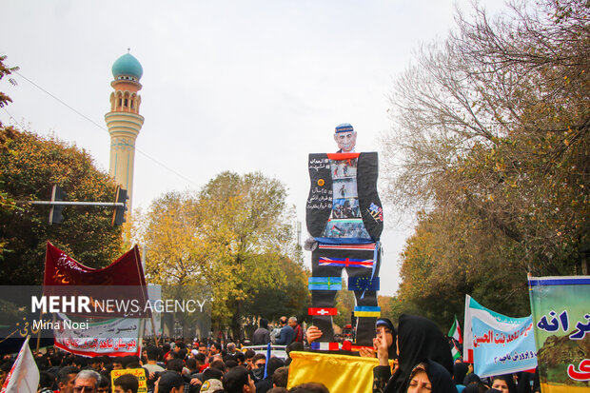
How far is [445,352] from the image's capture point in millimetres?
4023

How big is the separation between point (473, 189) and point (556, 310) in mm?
9492

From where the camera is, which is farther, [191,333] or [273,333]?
[191,333]

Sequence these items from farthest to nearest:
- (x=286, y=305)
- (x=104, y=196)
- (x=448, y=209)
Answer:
(x=286, y=305) → (x=104, y=196) → (x=448, y=209)

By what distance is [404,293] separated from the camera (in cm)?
4619

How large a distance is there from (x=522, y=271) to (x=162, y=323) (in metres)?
24.9

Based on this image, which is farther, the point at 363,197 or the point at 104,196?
the point at 104,196

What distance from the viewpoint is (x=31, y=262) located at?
23172 millimetres

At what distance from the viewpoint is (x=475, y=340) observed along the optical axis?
8.92m

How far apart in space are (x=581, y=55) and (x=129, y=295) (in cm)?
913

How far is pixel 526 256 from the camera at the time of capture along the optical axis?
1503 cm

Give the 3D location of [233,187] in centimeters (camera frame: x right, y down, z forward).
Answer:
(-466, -65, 4116)

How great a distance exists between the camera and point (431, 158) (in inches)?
675

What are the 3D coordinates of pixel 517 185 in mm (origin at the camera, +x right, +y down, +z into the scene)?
(4843, -249, 11820)

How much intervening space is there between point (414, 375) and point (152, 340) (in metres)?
26.9

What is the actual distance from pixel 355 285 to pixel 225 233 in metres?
24.5

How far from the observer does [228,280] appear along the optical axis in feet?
108

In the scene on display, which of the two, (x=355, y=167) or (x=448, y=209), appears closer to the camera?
(x=355, y=167)

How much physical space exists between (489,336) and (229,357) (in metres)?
4.21

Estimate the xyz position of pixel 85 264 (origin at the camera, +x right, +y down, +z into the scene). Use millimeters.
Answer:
(-9764, 3144, 25234)

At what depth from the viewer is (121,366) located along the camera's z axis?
8.01 metres

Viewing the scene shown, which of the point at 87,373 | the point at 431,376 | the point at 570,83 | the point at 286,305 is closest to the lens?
the point at 431,376

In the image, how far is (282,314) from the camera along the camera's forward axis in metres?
46.8
